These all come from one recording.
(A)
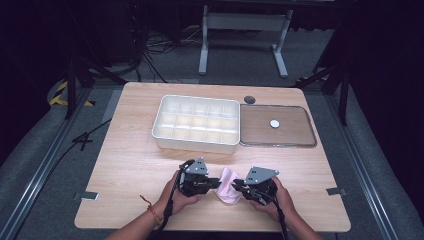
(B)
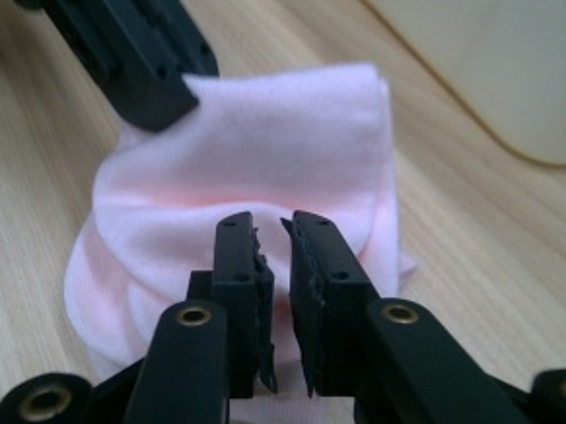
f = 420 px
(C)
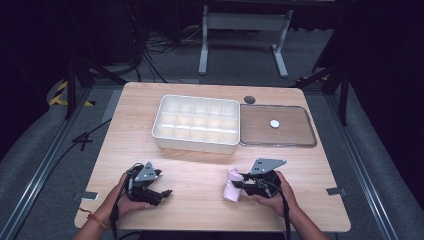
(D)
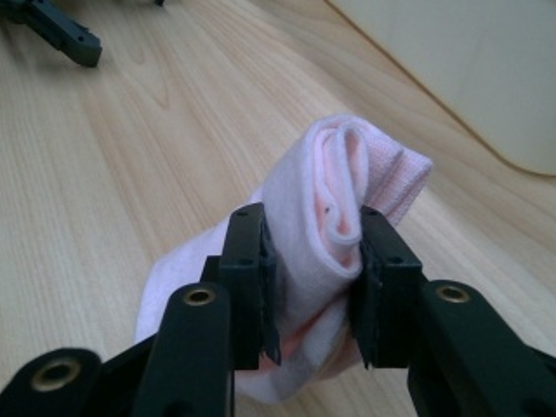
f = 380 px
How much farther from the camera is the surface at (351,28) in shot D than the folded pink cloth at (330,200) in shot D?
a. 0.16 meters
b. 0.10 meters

a

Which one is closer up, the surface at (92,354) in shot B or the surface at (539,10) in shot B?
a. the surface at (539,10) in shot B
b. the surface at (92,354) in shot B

b

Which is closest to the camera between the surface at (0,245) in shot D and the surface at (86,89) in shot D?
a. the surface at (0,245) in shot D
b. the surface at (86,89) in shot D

a

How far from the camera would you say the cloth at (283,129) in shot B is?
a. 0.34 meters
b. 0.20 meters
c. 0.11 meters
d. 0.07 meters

c

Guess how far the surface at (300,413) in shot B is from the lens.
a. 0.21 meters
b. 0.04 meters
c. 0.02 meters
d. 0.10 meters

d

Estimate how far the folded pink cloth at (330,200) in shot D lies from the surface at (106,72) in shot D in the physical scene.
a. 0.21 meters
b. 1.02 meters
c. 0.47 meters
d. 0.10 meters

a

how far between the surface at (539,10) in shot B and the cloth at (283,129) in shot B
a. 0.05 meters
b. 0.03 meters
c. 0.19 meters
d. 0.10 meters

d

